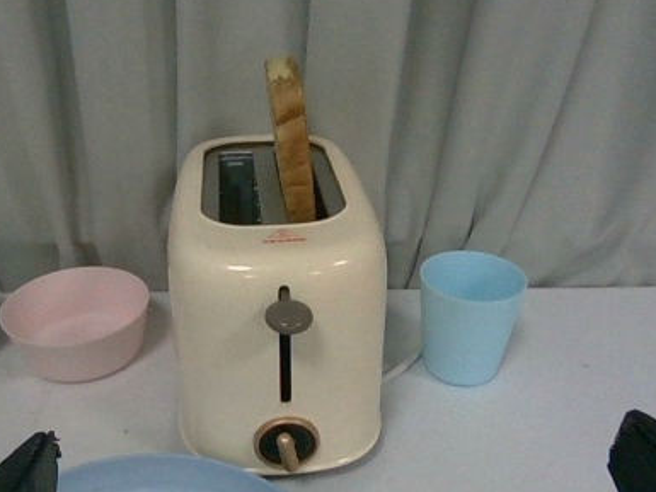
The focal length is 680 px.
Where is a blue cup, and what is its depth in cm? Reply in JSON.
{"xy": [474, 353], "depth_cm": 48.8}
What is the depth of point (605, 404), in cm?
49.1
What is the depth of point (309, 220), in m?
0.41
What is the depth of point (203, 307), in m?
0.37
